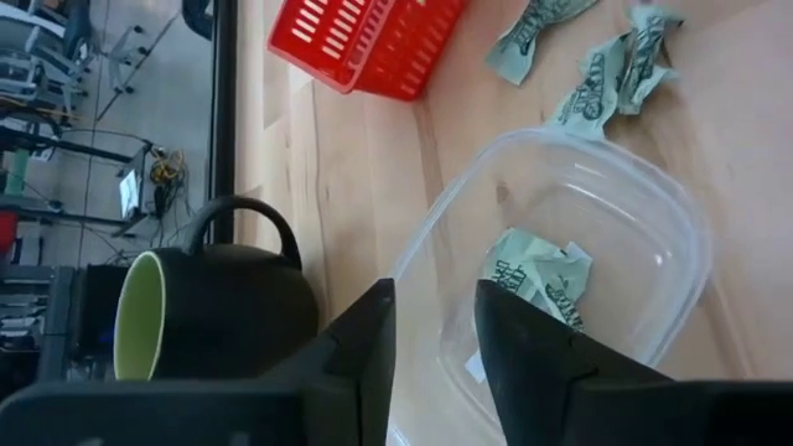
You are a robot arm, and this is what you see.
To look directly at the dark green mug, should a person facing the camera head-on turn right or left? Right
If I tell the robot to shift its gripper rightward in the camera frame, will that help it reach the dark green mug? No
